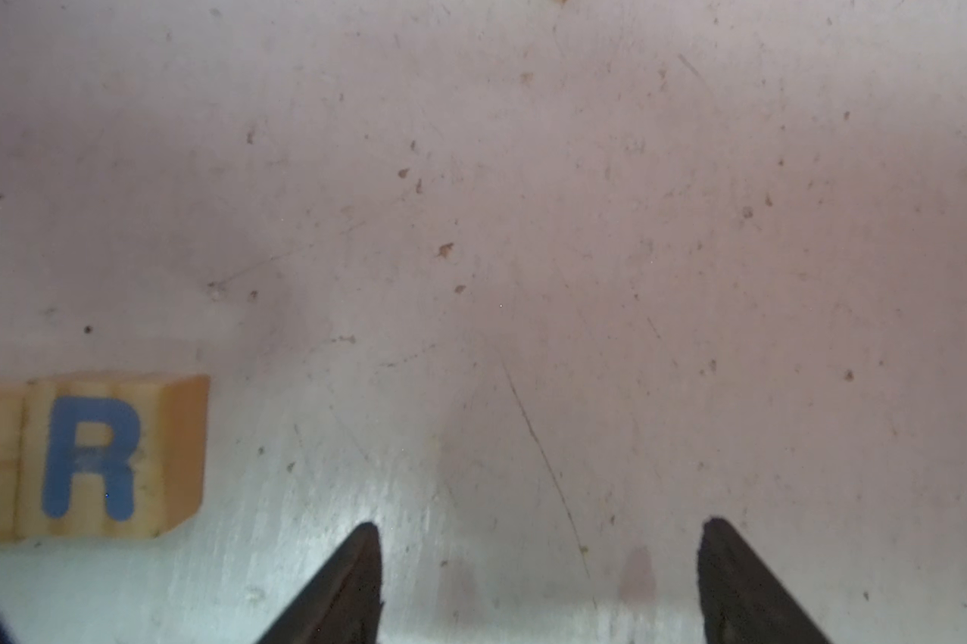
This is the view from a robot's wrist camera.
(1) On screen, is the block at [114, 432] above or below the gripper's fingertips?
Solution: Above.
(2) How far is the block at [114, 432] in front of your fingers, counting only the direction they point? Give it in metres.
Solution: 0.019 m.
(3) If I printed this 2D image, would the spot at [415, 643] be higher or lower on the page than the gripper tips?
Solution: Lower.
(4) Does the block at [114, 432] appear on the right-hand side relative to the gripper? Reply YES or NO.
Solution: NO.
